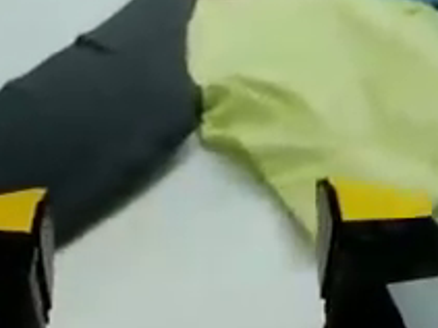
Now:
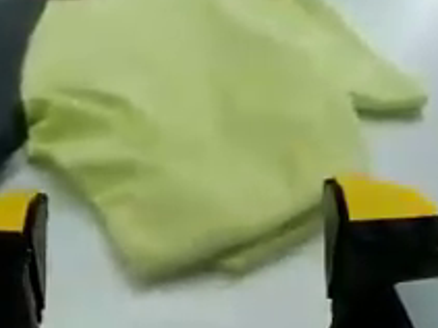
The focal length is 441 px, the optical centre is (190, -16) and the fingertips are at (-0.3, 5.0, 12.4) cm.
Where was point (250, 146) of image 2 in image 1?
[403, 145]
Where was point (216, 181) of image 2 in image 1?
[381, 174]
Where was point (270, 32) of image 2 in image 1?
[407, 45]
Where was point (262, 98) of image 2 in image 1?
[407, 104]
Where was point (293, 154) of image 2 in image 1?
out of view
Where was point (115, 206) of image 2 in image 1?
[291, 190]
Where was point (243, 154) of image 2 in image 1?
[399, 152]
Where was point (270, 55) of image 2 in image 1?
[410, 65]
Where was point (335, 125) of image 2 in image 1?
out of view
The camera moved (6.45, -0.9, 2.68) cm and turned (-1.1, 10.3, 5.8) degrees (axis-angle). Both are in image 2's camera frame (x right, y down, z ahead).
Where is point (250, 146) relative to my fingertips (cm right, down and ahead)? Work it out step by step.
Same point in image 1: (403, 145)
Lens distortion: too large to triangulate
Depth ≈ 24.1 cm
Right of the camera ≈ 3.4 cm
Down from the camera ≈ 9.3 cm
From the fingertips = (right, down, depth) − fingertips = (3.4, 9.3, 24.1) − (-0.3, 5.0, 12.4) = (3.7, 4.3, 11.7) cm
If I closed now, would that point be between the fingertips? no
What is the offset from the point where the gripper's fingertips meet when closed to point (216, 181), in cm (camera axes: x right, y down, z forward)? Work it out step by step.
Same point in image 1: (381, 174)
Lens distortion: too large to triangulate
Depth ≈ 20.6 cm
Right of the camera ≈ 1.3 cm
Down from the camera ≈ 9.9 cm
From the fingertips = (right, down, depth) − fingertips = (1.3, 9.9, 20.6) − (-0.3, 5.0, 12.4) = (1.6, 4.9, 8.2) cm
If I closed now, would that point be between the fingertips? no
